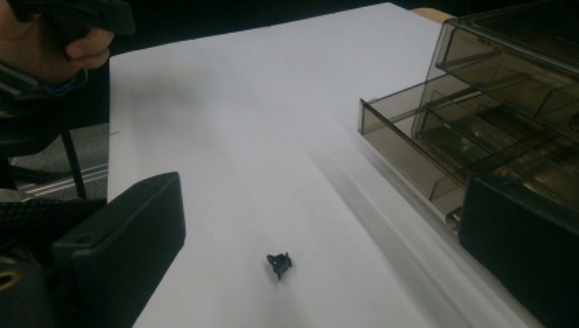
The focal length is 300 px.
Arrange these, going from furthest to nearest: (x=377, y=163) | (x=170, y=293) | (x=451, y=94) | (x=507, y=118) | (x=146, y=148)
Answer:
(x=146, y=148)
(x=377, y=163)
(x=451, y=94)
(x=507, y=118)
(x=170, y=293)

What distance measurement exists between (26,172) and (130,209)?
1580mm

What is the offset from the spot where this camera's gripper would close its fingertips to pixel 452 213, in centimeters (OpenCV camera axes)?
(7.4, 1.9, 3.8)

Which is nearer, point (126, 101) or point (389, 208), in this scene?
point (389, 208)

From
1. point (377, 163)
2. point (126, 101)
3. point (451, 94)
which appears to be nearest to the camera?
point (451, 94)

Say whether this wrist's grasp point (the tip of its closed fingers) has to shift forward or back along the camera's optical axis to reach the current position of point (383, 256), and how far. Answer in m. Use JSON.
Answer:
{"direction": "forward", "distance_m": 0.081}

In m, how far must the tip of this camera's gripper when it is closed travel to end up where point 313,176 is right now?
0.14

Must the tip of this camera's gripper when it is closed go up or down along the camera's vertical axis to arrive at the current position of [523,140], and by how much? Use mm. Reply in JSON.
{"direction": "up", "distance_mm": 22}

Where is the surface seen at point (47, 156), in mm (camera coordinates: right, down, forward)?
(-1125, -34, 1369)

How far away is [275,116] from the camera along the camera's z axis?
311 mm

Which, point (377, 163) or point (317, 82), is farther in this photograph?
point (317, 82)

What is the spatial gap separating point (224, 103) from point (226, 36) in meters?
0.21

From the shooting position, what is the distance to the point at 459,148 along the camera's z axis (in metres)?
0.23

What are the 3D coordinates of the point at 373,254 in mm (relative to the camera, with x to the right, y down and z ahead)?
(55, 60, 194)

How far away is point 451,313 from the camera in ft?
0.55

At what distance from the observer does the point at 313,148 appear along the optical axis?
0.27 metres

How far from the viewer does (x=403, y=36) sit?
0.46 meters

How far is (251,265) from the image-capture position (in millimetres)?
190

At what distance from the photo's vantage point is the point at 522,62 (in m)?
0.17

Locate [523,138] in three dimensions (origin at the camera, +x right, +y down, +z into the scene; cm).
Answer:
(15.4, -1.6, 19.3)

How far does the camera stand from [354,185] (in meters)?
0.24

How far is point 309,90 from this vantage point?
13.74 inches

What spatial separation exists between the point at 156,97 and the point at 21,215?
0.17 metres

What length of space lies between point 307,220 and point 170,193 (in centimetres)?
14.5

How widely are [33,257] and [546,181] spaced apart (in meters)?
0.41

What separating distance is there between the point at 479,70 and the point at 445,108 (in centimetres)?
4.2

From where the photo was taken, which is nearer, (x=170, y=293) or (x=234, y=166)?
(x=170, y=293)
